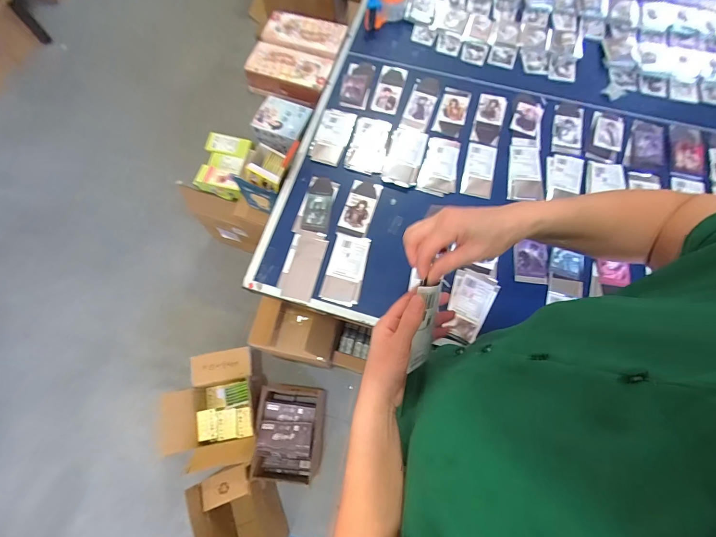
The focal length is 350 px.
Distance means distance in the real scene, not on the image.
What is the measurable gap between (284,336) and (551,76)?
1.114m

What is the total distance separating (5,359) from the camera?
156.8 centimetres

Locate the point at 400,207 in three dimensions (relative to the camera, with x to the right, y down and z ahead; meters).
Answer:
(0.105, -0.153, 0.870)

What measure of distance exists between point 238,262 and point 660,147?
1.650 metres

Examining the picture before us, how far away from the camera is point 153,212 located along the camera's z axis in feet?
6.138

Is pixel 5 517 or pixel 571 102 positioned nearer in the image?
pixel 571 102

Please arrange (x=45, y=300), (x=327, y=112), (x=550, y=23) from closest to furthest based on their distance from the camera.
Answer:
(x=327, y=112) < (x=550, y=23) < (x=45, y=300)

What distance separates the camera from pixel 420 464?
0.846 ft

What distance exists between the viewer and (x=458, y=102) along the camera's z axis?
0.979 m

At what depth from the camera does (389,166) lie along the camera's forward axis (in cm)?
90.8

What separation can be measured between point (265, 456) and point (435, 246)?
3.556 feet

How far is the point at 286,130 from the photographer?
0.983 m

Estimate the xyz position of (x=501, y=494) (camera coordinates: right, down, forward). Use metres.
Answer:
(0.078, 0.123, 0.191)

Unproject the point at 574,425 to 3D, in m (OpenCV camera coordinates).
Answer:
(0.120, 0.087, 0.196)

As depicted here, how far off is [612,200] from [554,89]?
80.9cm

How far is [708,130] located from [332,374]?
1414 millimetres

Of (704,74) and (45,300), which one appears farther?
(45,300)

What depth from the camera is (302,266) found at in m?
0.815

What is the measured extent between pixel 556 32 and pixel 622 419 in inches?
50.72

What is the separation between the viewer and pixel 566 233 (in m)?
0.403

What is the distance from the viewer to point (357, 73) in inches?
40.12

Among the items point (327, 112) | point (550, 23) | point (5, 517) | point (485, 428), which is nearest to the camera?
point (485, 428)
